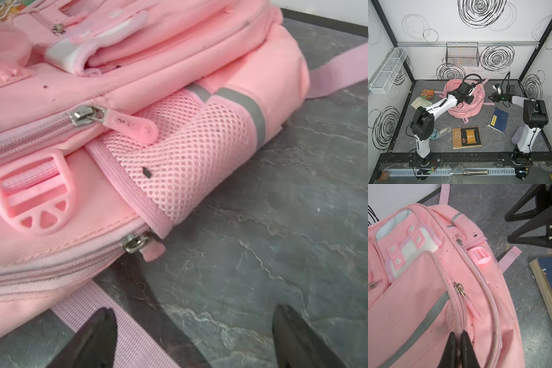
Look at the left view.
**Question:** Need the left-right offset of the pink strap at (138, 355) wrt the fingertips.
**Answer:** About 0.032 m to the left.

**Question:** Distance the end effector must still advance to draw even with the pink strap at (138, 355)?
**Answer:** About 0.028 m, forward only.

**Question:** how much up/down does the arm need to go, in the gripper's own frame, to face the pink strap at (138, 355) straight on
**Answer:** Nudge it 0.073 m down.

